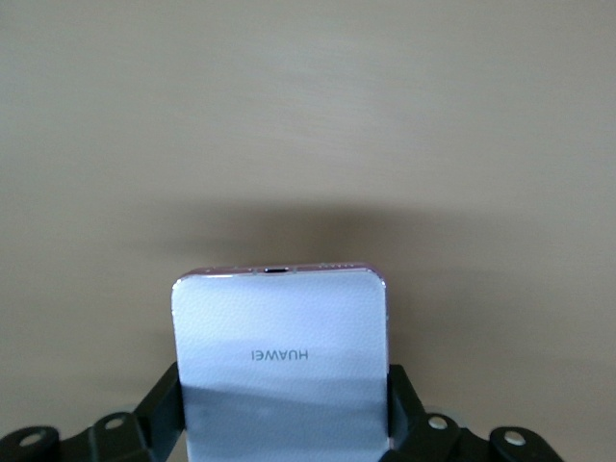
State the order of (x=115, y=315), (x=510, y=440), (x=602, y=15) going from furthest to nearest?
(x=115, y=315) > (x=602, y=15) > (x=510, y=440)

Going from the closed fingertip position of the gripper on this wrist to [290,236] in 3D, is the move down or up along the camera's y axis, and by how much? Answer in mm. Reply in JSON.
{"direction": "up", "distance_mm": 62}

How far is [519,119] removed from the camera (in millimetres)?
175

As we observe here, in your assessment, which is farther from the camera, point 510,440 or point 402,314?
point 402,314

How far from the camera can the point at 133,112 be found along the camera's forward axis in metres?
0.18

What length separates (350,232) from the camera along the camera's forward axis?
7.44 inches

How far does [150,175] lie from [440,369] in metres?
0.18

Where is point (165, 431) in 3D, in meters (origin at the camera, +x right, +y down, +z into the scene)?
(-0.050, 0.067, 0.126)

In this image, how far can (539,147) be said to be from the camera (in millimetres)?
177

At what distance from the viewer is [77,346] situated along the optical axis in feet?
0.69

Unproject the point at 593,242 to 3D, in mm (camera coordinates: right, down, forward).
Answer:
(140, 3, 184)

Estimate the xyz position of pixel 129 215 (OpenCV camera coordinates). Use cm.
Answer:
(-9.4, -1.0, 19.3)

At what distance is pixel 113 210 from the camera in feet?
0.63

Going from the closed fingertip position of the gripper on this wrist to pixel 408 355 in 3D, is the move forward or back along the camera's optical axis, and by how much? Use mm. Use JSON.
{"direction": "forward", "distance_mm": 36}

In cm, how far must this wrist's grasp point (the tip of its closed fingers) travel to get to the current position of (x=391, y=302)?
6.6

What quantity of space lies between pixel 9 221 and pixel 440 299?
231 mm

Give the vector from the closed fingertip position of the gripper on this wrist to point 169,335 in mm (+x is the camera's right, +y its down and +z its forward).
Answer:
(-67, -7, 40)

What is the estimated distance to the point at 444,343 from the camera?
19.7 centimetres

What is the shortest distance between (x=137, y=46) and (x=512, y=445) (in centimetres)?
21.4

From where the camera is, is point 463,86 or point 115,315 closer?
point 463,86

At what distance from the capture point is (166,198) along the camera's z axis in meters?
0.19

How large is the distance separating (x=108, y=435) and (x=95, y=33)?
176mm

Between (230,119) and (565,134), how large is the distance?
0.525 feet

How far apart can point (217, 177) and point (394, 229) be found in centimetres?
9.3

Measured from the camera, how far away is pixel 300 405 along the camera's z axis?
0.13 metres

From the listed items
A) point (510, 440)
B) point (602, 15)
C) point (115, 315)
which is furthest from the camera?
point (115, 315)
